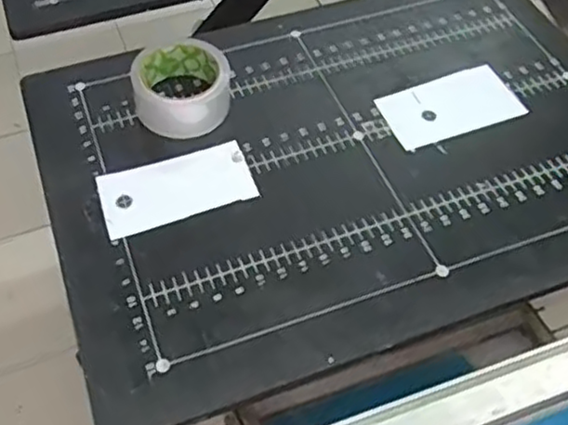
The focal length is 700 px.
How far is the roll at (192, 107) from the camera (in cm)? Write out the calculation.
Edge pixels: (129, 76), (231, 76)
Real size ≈ 10.3 cm
Size in the image = 231 - 129 = 102 px
Depth = focal length · real size / size in the image = 700 · 10.3 / 102 = 70.7 cm
